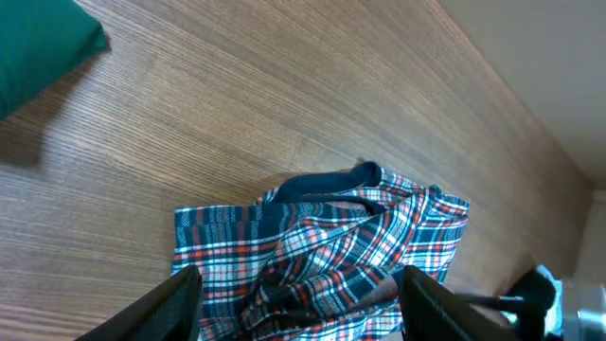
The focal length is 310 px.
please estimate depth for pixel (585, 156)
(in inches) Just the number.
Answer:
28.3
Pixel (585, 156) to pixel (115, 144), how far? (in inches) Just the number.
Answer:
37.2
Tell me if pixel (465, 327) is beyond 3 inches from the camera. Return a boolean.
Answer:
false
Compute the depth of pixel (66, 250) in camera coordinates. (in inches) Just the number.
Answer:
9.4
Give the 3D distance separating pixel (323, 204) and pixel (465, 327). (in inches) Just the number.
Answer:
11.1
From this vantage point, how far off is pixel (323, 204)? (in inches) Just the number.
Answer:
13.4
